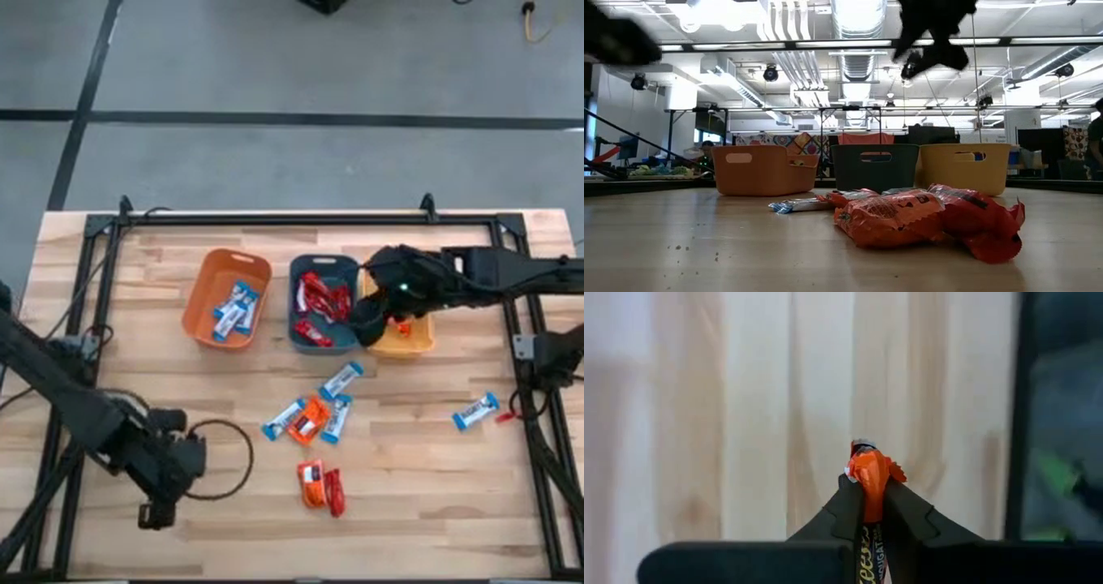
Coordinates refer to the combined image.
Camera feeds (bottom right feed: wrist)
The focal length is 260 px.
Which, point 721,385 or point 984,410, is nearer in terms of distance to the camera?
point 721,385

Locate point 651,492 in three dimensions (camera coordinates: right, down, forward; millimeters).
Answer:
(-130, 34, 173)

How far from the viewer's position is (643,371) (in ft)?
0.549

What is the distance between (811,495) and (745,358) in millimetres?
107

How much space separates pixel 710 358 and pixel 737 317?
3.3cm

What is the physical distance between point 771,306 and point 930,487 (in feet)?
0.592

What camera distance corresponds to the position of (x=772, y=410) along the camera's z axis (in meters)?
0.185

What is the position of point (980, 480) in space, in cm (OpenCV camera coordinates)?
(11.5, 3.3, 22.3)

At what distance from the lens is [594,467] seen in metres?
0.166

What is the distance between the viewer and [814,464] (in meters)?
0.194

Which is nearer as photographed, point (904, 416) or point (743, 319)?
point (743, 319)

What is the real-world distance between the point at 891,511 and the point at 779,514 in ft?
0.438

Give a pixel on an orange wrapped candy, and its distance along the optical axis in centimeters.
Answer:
(868, 472), 9.3 centimeters

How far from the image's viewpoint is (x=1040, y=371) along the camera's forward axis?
0.227m

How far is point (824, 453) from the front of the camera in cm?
19.5

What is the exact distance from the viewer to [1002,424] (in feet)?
0.732

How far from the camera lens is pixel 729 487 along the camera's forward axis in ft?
0.600

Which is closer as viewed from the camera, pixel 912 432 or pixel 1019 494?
pixel 912 432
